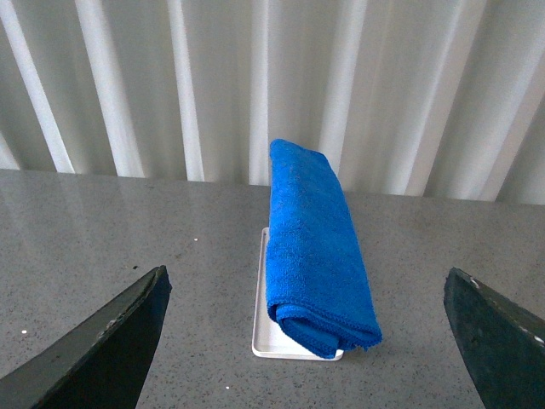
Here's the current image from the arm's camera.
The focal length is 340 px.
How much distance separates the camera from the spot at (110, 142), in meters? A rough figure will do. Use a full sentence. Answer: The spot at (110, 142) sits 0.73 meters from the camera.
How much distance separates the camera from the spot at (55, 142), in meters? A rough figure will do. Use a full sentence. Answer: The spot at (55, 142) sits 0.72 meters from the camera.
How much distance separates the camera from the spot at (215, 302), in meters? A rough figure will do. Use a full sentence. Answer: The spot at (215, 302) sits 0.45 meters from the camera.
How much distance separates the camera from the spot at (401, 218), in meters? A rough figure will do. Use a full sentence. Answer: The spot at (401, 218) sits 0.66 meters from the camera.
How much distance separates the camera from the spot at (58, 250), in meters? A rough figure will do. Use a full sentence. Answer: The spot at (58, 250) sits 0.53 meters from the camera.
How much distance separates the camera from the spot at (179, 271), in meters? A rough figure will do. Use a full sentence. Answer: The spot at (179, 271) sits 0.50 meters from the camera.
